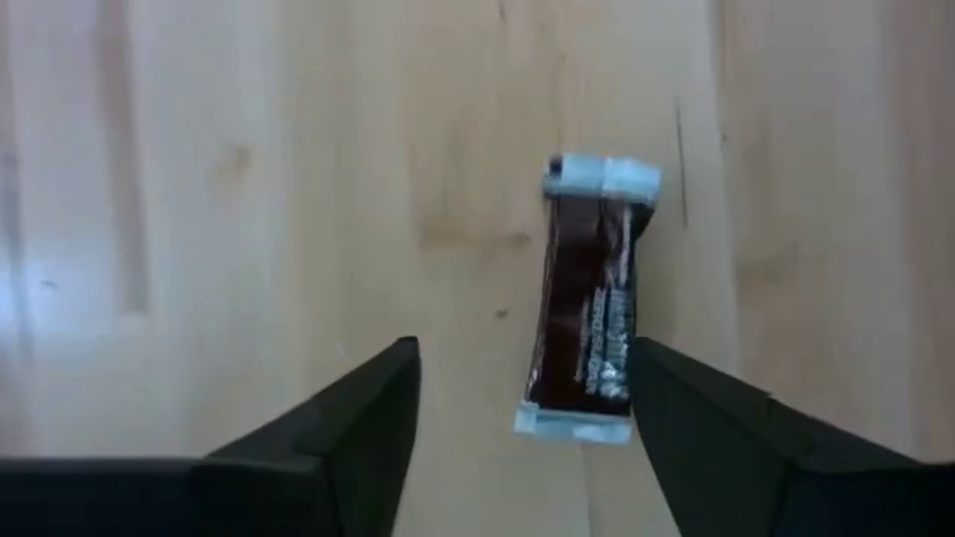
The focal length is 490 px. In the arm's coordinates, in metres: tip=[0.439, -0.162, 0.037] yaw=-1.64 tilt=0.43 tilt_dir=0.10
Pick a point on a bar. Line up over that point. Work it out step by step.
Bar: pixel (588, 299)
Where the gripper would land: (525, 345)
Error right in the picture: about 0.016 m
Error up in the picture: about 0.013 m
Picture right, in the arm's axes = (cos(yaw), sin(yaw)) = (cos(-1.64), sin(-1.64)) = (-0.069, -0.998)
Picture up, in the arm's axes = (-sin(yaw), cos(yaw)) = (0.998, -0.069)
Move = error right * picture right + error up * picture up = 0.016 * (-0.069, -0.998) + 0.013 * (0.998, -0.069) = (0.012, -0.017) m
Target = tip + move = (0.439, -0.162) + (0.012, -0.017) = (0.451, -0.179) m
Length of the move = sqrt(0.012^2 + (-0.017)^2) = 0.021 m
Already lined up (within 0.02 m)? 0.021 >= 0.02, so no
